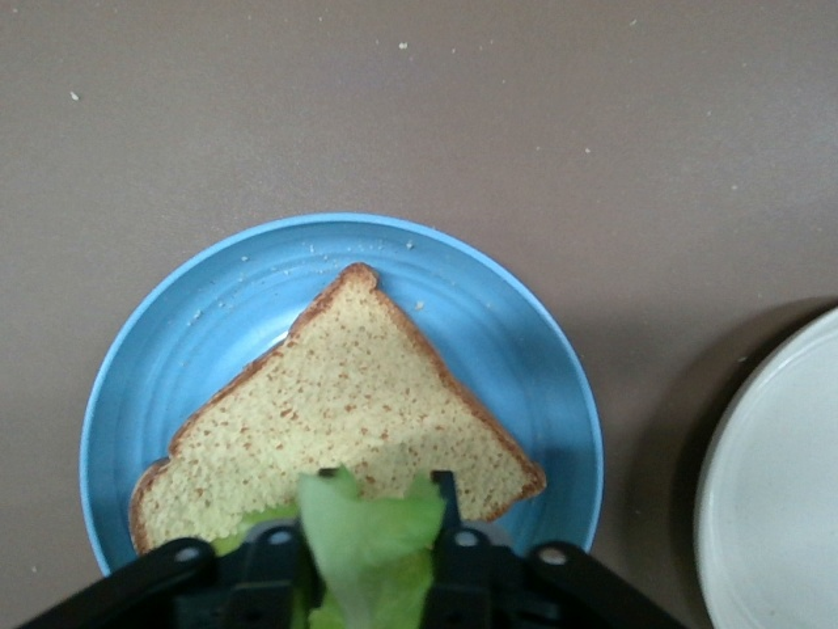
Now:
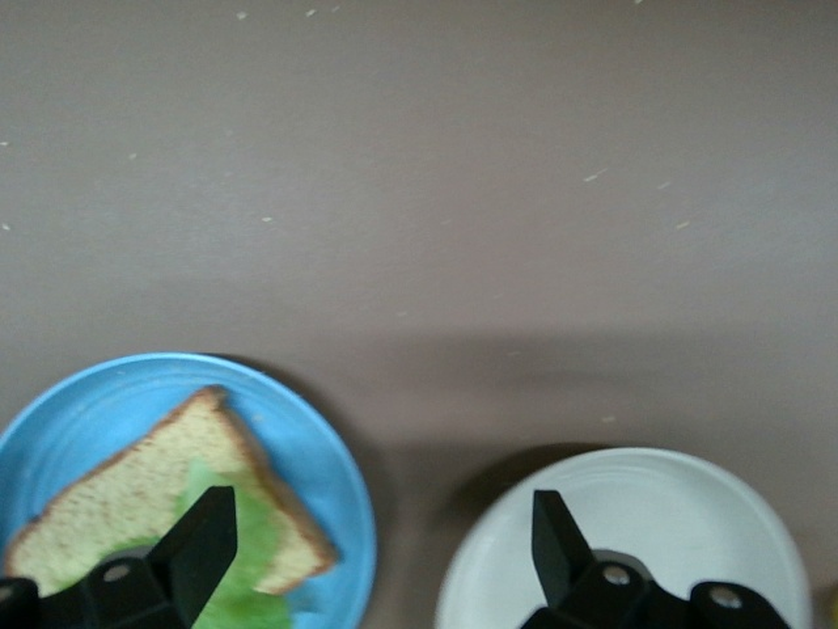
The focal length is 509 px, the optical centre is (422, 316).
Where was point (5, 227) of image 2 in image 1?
[74, 96]
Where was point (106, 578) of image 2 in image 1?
on the gripper
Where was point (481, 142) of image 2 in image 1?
out of view
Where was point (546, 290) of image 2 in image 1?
[769, 98]
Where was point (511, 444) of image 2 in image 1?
[744, 306]
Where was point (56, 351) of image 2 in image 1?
[154, 252]
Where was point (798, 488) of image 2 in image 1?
out of view
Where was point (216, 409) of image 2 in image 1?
[374, 288]
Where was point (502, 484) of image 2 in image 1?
[737, 359]
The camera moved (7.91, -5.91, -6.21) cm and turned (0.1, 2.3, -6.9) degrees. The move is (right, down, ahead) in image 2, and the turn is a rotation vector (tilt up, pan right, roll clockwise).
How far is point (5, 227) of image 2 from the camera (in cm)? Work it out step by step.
In image 1: (74, 96)
Lens distortion: small
Without the rotation = (74, 96) rotated by (-0.1, -2.3, 6.9) degrees = (74, 48)
Parallax in y = 48 - 227 = -179 px
Pixels from centre = 48 - 316 = -268 px
Depth = (focal length × move down - pixels from centre × move ahead) / parallax = (509 × (-5.91) - (-268) × (-6.21)) / (-179) = (-3008.19 - 1664.28) / (-179) = -4672.47 / (-179) = 26.1 cm
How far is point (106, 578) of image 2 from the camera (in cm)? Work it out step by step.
In image 1: it moves with the camera, so can't triangulate
Depth ≈ 10.2 cm
